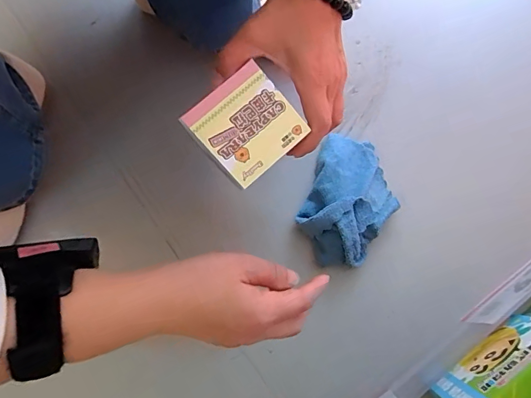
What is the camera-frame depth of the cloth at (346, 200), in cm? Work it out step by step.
Edge pixels: (345, 135), (346, 265)
Physical size across the line of sight ≈ 14.0 cm
Size in the image = √((346 - 345)² + (265 - 135)²) = 130 px
Focal length ≈ 400 px
Depth = focal length × physical size / size in the image = 400 × 14.0 / 130 = 43.1 cm
